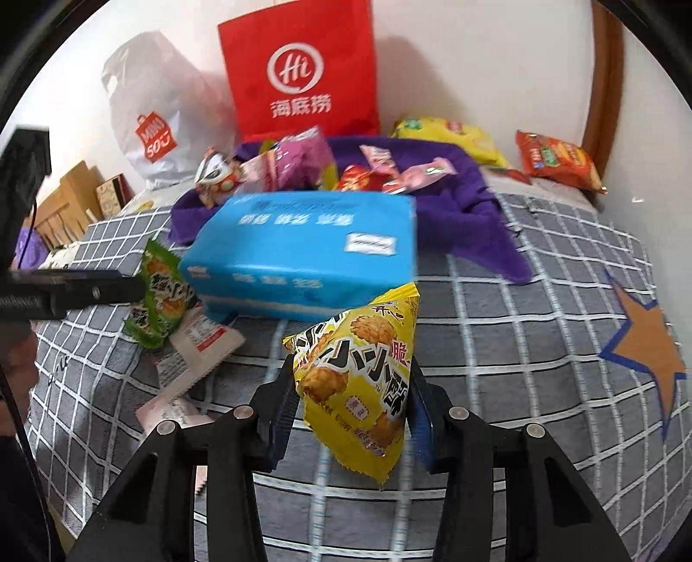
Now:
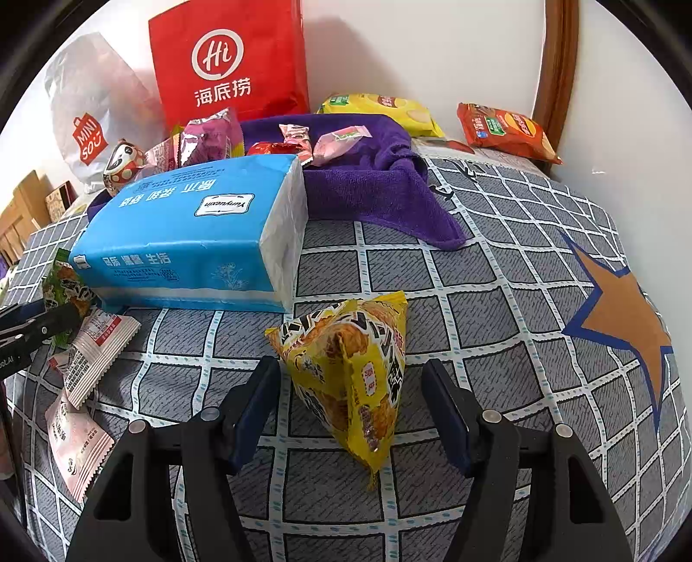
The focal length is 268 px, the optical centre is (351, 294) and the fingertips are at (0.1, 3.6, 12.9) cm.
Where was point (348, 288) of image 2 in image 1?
[449, 314]
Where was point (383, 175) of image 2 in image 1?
[474, 219]
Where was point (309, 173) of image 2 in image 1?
[419, 213]
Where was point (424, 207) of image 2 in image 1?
[504, 248]
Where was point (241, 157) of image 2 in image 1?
[356, 189]
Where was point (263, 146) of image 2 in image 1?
[358, 172]
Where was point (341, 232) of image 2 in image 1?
[437, 263]
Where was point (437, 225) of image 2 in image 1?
[513, 263]
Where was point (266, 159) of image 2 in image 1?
[388, 200]
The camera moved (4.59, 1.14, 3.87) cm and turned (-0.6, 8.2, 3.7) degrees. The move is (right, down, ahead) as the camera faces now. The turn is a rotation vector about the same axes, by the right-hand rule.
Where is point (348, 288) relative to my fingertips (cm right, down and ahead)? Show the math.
Match in image 1: (449, 314)
Lens distortion: too large to triangulate
Estimated depth ≈ 15.1 cm
Right of the camera = (x − centre x) × depth ÷ focal length = (348 − 351) × 15.1 ÷ 268 = -0.2 cm
Down from the camera = (y − centre y) × depth ÷ focal length = (288 − 294) × 15.1 ÷ 268 = -0.3 cm
Offset = (right, down, depth) − fingertips = (-0.2, -0.3, 15.1) − (0.1, 3.6, 12.9) = (-0.3, -3.9, 2.2) cm
If I closed now, would that point be between the fingertips? no
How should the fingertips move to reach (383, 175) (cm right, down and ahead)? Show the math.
Match in image 1: (474, 219)
Lens distortion: too large to triangulate
Estimated depth ≈ 16.4 cm
Right of the camera ≈ 2.2 cm
Down from the camera ≈ -7.9 cm
Offset = (right, down, depth) − fingertips = (2.2, -7.9, 16.4) − (0.1, 3.6, 12.9) = (2.1, -11.5, 3.5) cm
If I closed now, would that point be between the fingertips? no
